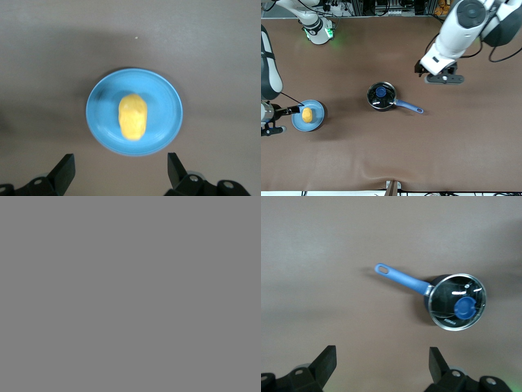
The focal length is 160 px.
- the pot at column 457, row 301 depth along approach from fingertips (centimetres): 25
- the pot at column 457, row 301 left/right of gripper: right
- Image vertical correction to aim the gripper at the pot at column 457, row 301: up
